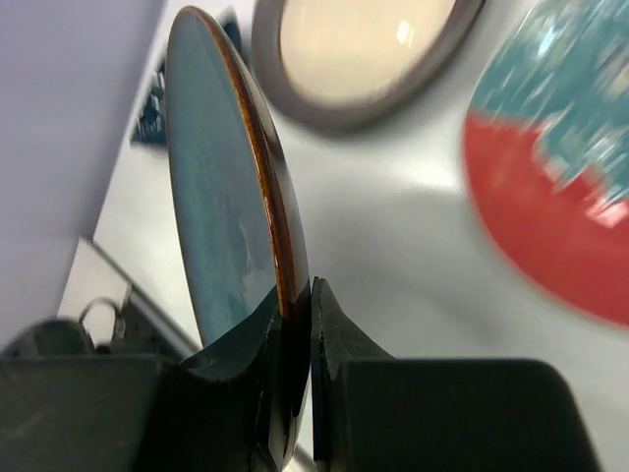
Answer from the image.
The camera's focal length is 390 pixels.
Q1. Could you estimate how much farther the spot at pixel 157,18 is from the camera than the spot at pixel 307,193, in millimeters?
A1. Around 231mm, I think.

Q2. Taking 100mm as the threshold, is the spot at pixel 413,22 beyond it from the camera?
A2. yes

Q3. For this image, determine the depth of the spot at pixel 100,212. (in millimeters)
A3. Maybe 631mm.

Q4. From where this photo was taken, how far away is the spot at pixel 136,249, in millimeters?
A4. It's roughly 524mm from the lens.

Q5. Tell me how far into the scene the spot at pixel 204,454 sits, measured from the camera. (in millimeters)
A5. That's 51mm.

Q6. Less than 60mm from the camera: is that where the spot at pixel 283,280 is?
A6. no

